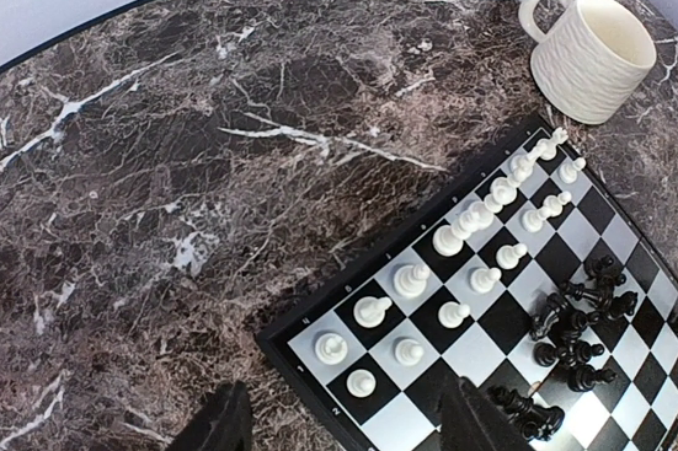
The mug is how far from the camera?
a: 11.5 inches
b: 18.7 inches
a: 11.5 inches
how far should the hand go to the side and up or down to be in front of the board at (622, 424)
a: right 7.9 inches; up 6.3 inches
b: left 7.9 inches; up 6.3 inches
c: left 7.9 inches; down 6.3 inches
d: right 7.9 inches; down 6.3 inches
d: right 7.9 inches; down 6.3 inches
What forward advance puts the fingertips level with the board?
a: 1.8 inches
b: 2.6 inches
b: 2.6 inches
